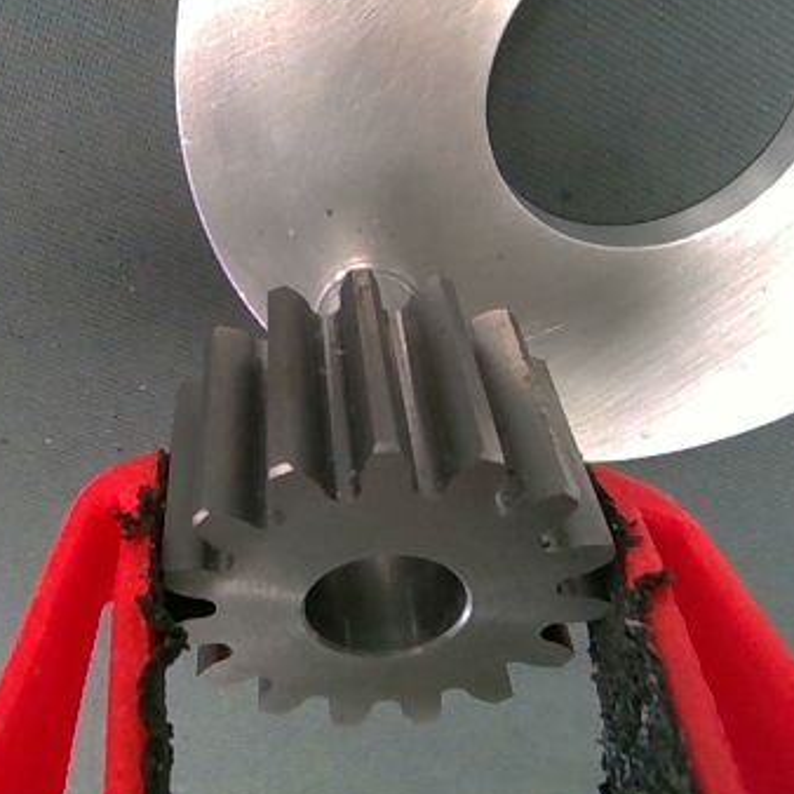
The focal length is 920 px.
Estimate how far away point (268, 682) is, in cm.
8.9
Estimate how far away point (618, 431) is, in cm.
16.1
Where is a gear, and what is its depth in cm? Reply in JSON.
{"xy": [386, 527], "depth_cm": 7.8}
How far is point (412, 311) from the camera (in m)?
0.09
